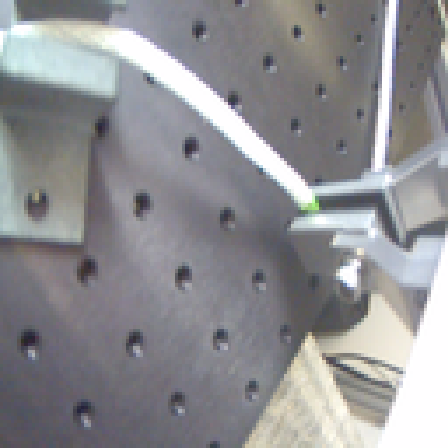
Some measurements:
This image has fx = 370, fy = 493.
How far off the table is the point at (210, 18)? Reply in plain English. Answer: Its height is 0.0 cm.
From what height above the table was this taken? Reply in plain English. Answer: The camera is at 11.6 cm.
